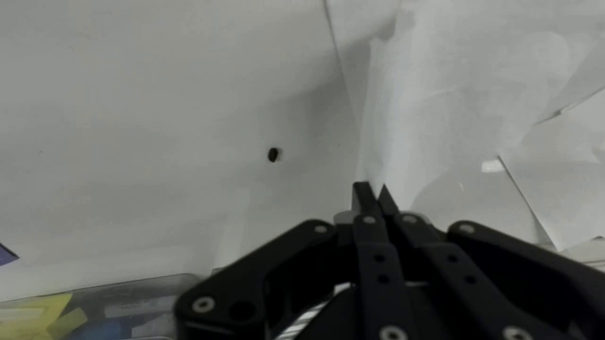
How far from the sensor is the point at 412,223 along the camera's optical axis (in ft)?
0.41

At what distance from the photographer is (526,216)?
26.1 centimetres

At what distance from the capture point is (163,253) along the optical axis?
0.994 feet

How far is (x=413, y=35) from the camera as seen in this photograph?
0.605 feet

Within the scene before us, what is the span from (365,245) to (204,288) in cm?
4.7

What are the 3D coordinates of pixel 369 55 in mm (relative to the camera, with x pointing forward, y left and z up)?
(194, -36, 65)

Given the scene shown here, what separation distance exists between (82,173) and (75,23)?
0.357 feet

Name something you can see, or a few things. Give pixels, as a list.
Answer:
- white paper towel (401,122)

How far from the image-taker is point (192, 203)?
266mm

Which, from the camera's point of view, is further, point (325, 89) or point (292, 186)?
point (292, 186)

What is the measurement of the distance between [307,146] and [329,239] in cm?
12.2

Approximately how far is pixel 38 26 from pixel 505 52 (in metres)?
0.25

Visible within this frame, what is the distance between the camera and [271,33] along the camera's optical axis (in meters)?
0.19

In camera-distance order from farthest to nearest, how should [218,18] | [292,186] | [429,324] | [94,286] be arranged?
[94,286] → [292,186] → [218,18] → [429,324]

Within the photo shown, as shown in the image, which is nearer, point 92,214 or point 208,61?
point 208,61

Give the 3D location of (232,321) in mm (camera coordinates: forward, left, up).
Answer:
(86, 18, -37)

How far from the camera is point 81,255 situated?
0.30 metres

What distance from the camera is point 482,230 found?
119 mm
